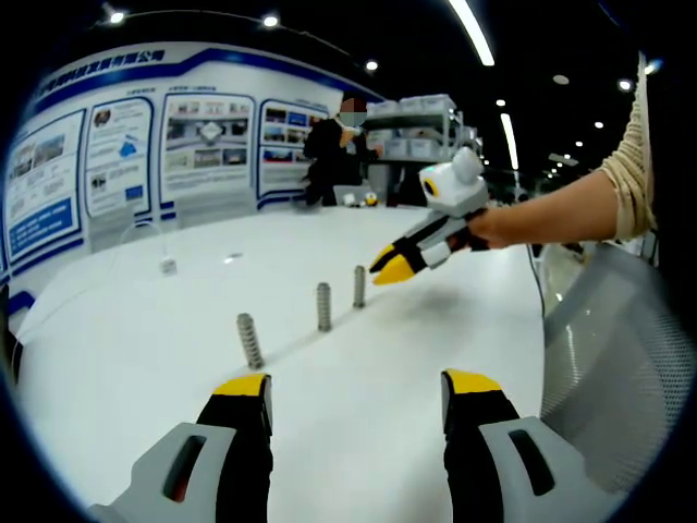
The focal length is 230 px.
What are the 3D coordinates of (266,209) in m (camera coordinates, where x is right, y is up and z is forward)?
(-0.914, 0.612, 2.293)

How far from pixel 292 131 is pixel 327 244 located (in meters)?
2.22

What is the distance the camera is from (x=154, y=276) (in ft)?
1.18

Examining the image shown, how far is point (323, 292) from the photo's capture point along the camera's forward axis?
24.1 cm

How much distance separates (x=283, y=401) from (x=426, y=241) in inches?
8.95

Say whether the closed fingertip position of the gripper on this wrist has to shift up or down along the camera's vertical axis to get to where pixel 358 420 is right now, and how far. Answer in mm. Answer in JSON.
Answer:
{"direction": "down", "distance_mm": 60}

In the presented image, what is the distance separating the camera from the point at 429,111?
6.640ft

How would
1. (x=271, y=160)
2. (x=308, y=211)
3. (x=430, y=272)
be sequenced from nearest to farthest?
1. (x=430, y=272)
2. (x=308, y=211)
3. (x=271, y=160)

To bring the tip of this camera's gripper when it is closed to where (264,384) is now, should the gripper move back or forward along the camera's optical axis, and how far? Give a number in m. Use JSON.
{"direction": "back", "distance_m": 0.025}

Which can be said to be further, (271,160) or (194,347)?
(271,160)

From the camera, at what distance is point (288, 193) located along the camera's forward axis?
7.968 feet

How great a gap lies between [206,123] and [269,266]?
2.02 metres

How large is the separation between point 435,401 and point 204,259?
52.7 centimetres

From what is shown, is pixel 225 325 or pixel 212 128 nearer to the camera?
pixel 225 325

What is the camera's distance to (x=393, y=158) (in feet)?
8.50

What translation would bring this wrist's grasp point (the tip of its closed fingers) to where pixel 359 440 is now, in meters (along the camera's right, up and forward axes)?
(0.002, -0.067, 0.017)

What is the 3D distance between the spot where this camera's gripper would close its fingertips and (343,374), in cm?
9.3

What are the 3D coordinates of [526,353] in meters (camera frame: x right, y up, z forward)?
(0.211, -0.104, 0.206)

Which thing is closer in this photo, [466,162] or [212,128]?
[466,162]

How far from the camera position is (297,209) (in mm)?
1109

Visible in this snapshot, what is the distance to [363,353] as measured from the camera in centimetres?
22.6

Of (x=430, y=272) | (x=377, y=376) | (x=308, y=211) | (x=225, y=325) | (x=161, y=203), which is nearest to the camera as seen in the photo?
(x=377, y=376)

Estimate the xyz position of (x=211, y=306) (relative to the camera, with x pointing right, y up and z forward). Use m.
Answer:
(-0.202, -0.057, 0.287)

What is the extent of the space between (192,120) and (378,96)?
9.374ft

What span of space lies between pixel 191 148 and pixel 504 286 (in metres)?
2.30

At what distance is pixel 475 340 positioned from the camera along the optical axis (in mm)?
240

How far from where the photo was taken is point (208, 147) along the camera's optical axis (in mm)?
1595
